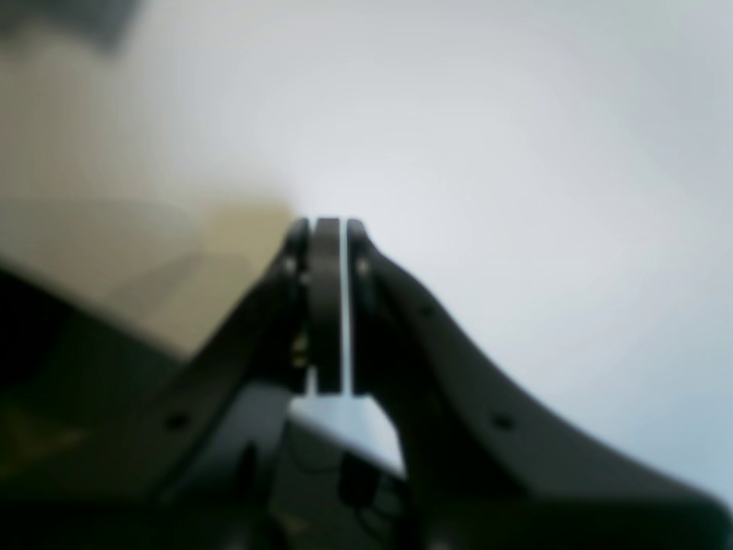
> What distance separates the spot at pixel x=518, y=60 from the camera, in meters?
0.175
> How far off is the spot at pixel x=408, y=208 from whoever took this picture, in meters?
0.169
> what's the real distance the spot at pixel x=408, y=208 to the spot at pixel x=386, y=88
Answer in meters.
0.046
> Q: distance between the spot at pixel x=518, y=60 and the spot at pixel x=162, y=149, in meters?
0.144
